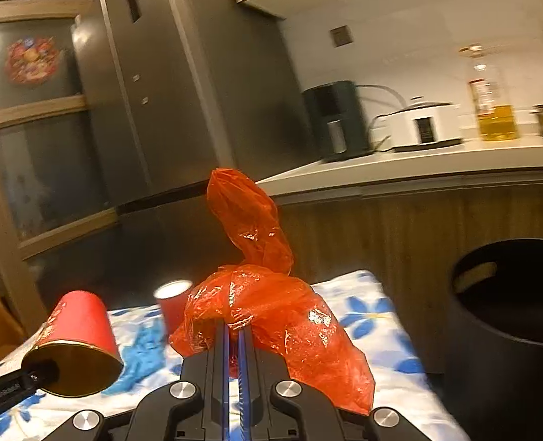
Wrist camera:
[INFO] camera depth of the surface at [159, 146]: 102.2 centimetres
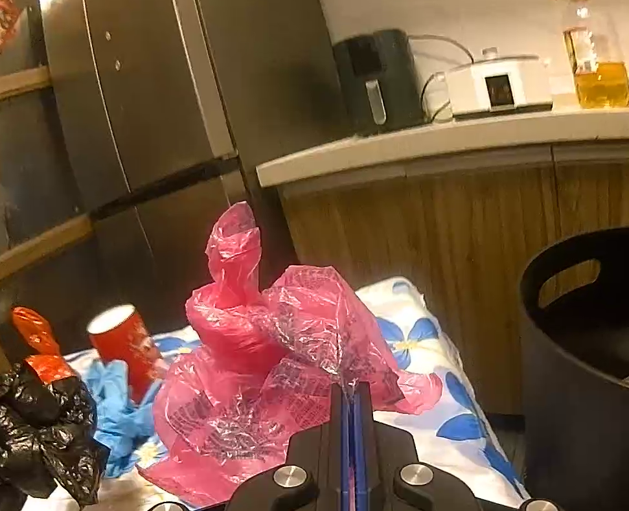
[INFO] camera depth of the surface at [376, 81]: 100.6 centimetres
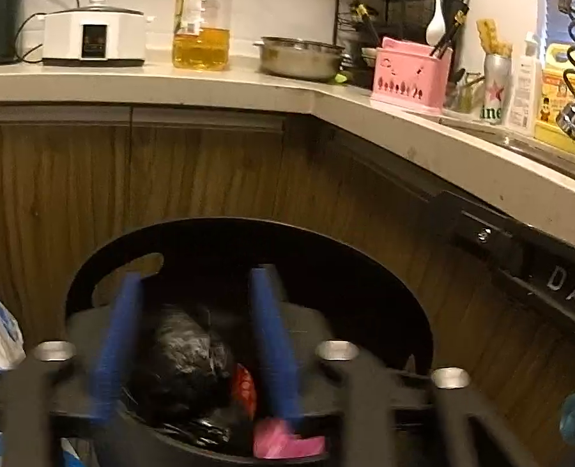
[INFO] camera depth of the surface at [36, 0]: 82.8 centimetres
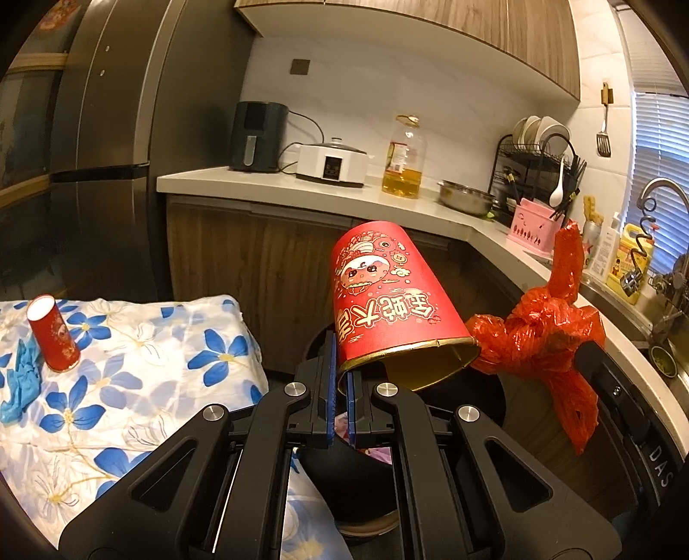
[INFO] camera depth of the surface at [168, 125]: 60.9 centimetres
